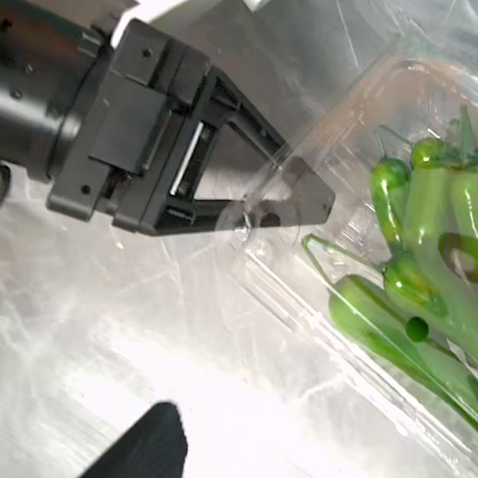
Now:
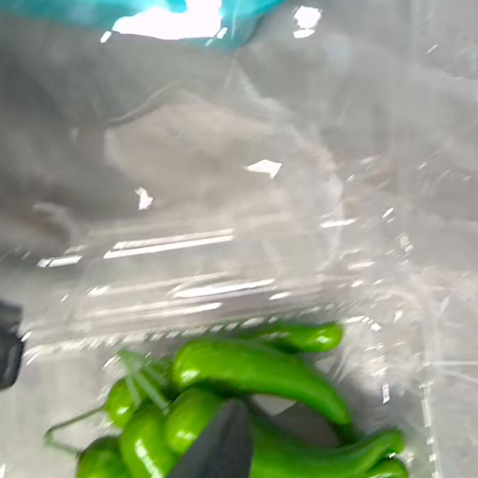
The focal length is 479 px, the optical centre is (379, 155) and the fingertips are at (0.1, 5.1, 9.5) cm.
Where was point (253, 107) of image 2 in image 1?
[474, 31]
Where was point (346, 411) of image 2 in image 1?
out of view
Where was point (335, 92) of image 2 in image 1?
out of view
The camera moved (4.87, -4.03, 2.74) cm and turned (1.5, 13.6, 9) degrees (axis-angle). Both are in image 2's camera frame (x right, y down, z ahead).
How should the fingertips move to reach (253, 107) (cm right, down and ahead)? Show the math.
Match in image 1: (474, 31)
Lens distortion: small
Without the rotation = (474, 31) rotated by (-1.5, -13.6, -9) degrees = (340, 42)
Parallax in x = 340 - 253 = 87 px
Pixels from centre = 340 - 379 = -39 px
Depth = (focal length · move right - pixels from centre · move ahead) / parallax = (479 · 4.87 - (-39) · 2.74) / 87 = (2332.73 - (-106.86)) / 87 = 2439.59 / 87 = 28.0 cm
Right of the camera ≈ -7.3 cm
Down from the camera ≈ -2.6 cm
Offset = (right, down, depth) - fingertips = (-7.3, -2.6, 28.0) - (0.1, 5.1, 9.5) = (-7.4, -7.7, 18.5) cm
Would the fingertips close on that exact spot? no
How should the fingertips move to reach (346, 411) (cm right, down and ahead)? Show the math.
Match in image 1: out of view, so can't triangulate
Estimated depth ≈ 22.9 cm
Right of the camera ≈ -1.5 cm
Down from the camera ≈ 11.4 cm
Offset = (right, down, depth) - fingertips = (-1.5, 11.4, 22.9) - (0.1, 5.1, 9.5) = (-1.6, 6.3, 13.4) cm
Would the fingertips close on that exact spot? no
